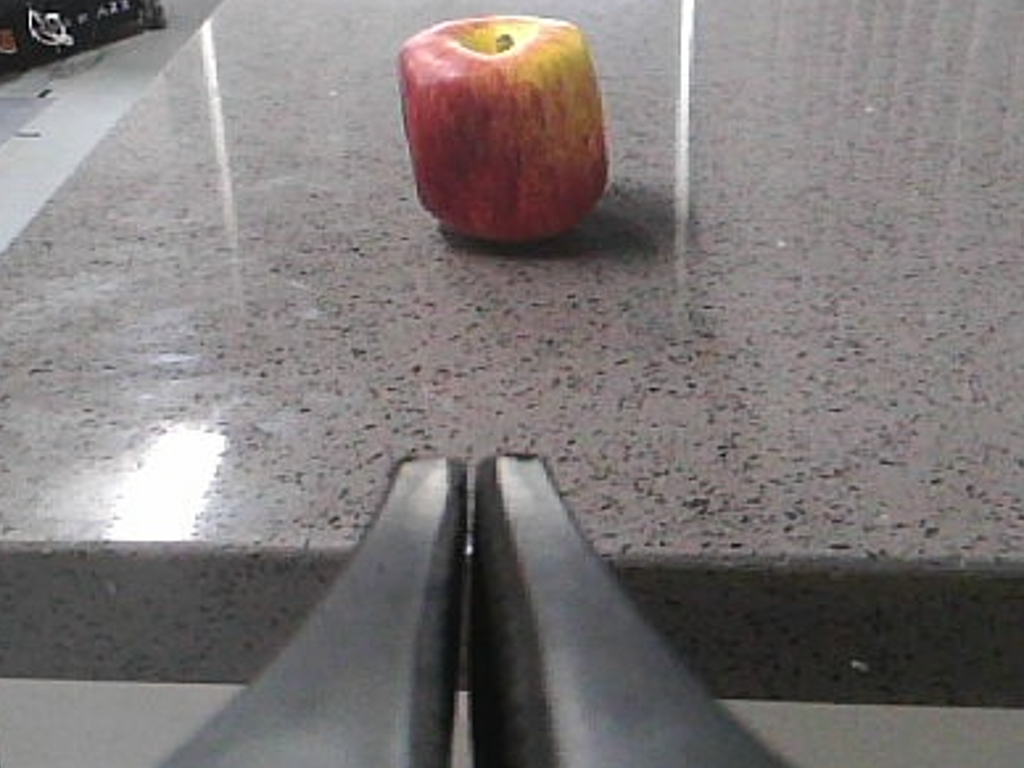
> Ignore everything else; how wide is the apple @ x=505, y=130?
Roughly 6.1 centimeters
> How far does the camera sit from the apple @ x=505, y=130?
Roughly 38.8 centimeters
